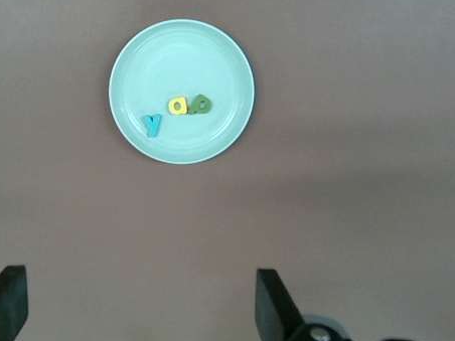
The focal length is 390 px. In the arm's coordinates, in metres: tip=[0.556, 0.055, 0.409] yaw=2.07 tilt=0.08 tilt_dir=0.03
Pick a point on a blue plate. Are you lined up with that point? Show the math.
Blue plate: at (186, 58)
Spot straight below the gripper: (170, 123)
Error right in the picture ≈ 0.023 m
Error up in the picture ≈ 0.091 m
Picture right, in the arm's axes = (cos(yaw), sin(yaw)) = (cos(2.07), sin(2.07)) = (-0.479, 0.878)
Picture up, in the arm's axes = (-sin(yaw), cos(yaw)) = (-0.878, -0.479)
Move = error right × picture right + error up × picture up = 0.023 × (-0.479, 0.878) + 0.091 × (-0.878, -0.479) = (-0.091, -0.023) m
New position = tip + move = (0.556, 0.055) + (-0.091, -0.023) = (0.465, 0.032) m
Length of the move = √((-0.091)² + (-0.023)²) = 0.094 m
Lined up (within 0.02 m)? 0.094 ≥ 0.02, so no
